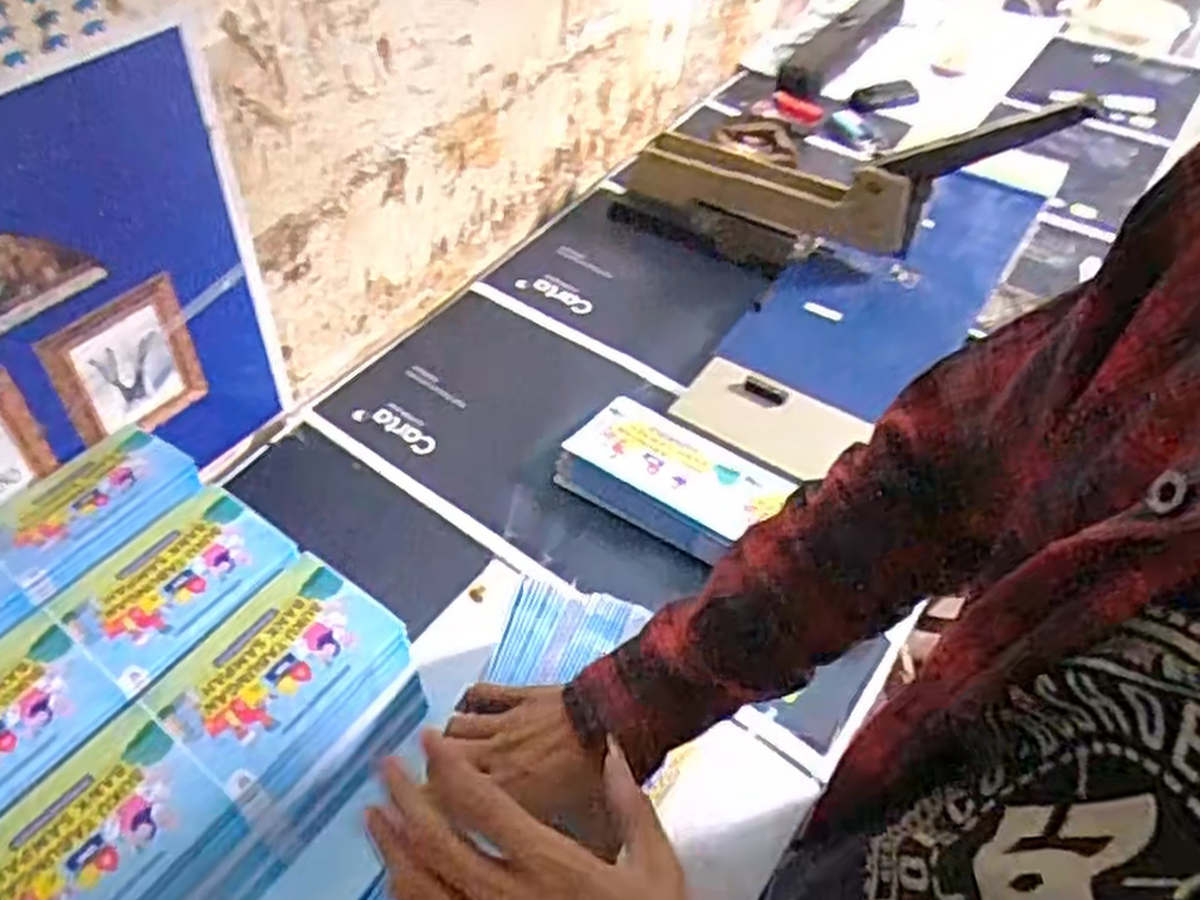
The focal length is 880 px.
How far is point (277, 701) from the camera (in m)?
0.581
